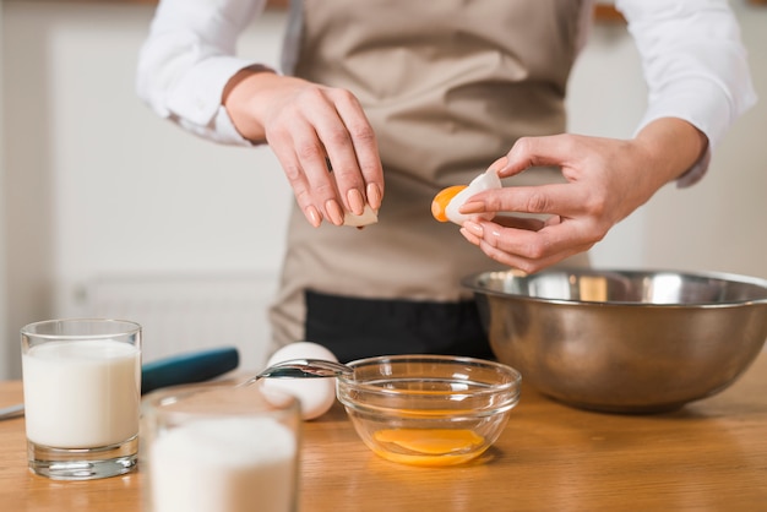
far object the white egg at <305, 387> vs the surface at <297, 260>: the surface at <297, 260>
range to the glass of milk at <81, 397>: 0.743 metres
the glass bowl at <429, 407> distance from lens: 0.791 metres
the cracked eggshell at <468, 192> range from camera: 0.850 metres
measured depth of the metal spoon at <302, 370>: 0.834 metres
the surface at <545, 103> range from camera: 1.102 metres
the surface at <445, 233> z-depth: 1.066 metres
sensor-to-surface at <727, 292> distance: 0.971 metres
